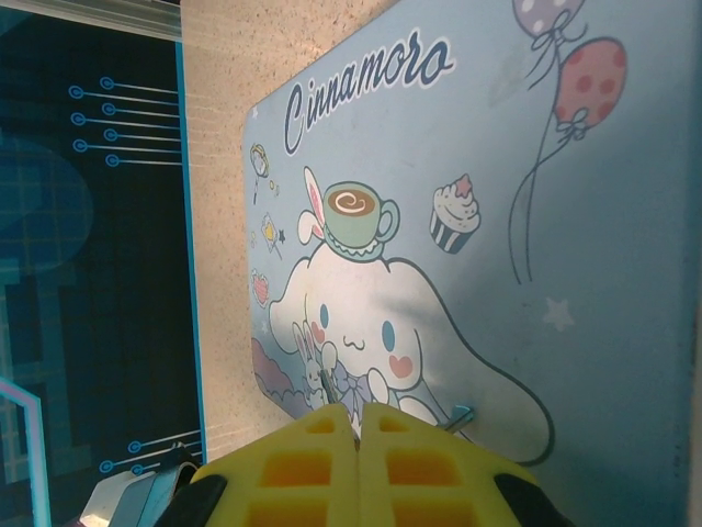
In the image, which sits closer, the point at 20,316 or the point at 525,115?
the point at 525,115

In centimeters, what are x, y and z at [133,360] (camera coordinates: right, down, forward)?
(-33.2, 14.0, 64.5)

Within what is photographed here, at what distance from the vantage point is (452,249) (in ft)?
0.296

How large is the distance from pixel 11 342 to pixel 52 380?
73mm

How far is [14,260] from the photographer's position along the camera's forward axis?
22.24 inches

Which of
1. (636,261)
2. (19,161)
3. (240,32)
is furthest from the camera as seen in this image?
(19,161)

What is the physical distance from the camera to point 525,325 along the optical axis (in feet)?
0.251

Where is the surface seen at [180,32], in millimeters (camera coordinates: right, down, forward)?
(-261, -357, 645)

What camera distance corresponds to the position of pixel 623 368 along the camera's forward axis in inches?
2.51

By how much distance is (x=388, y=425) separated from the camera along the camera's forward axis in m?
0.081

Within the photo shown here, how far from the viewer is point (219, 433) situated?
1.818 feet

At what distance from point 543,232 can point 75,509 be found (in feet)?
2.531

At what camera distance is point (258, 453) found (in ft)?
0.229

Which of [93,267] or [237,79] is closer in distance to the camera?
[237,79]

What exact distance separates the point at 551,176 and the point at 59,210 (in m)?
0.684

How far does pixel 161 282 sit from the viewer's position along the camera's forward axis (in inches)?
26.14
